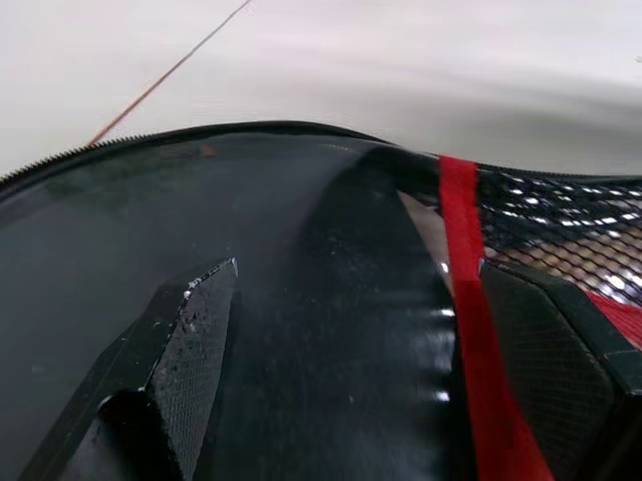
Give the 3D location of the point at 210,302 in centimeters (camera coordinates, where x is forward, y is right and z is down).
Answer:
(8.4, -2.3, 1.3)

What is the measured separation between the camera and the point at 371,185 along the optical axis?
5.34 inches

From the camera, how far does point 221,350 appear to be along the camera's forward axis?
0.291 feet

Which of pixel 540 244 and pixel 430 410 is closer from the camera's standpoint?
pixel 430 410

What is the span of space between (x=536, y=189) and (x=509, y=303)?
0.060 m

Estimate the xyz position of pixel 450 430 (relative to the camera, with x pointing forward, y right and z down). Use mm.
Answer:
(88, 30, 42)

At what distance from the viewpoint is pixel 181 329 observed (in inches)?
2.69

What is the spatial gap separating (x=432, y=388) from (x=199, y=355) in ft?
0.182

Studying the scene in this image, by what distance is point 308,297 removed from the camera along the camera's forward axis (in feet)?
0.365

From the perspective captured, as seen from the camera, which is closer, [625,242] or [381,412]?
[381,412]

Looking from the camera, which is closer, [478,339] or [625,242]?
[478,339]

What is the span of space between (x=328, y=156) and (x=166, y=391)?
3.95 inches

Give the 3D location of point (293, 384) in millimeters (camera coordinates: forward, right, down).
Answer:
(96, -6, 35)

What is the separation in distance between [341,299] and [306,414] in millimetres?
32

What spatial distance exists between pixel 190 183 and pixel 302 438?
0.302 feet

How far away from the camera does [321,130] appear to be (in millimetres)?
150

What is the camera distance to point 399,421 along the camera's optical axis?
90 mm

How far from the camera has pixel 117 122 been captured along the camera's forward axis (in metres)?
0.175

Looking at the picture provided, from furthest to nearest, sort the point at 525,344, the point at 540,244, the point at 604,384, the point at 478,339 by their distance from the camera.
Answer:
the point at 540,244 > the point at 478,339 > the point at 525,344 > the point at 604,384

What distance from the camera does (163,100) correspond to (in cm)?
19.1

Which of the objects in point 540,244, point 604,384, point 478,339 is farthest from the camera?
point 540,244

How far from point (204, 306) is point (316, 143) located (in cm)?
8.4

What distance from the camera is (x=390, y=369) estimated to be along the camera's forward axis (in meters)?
0.098
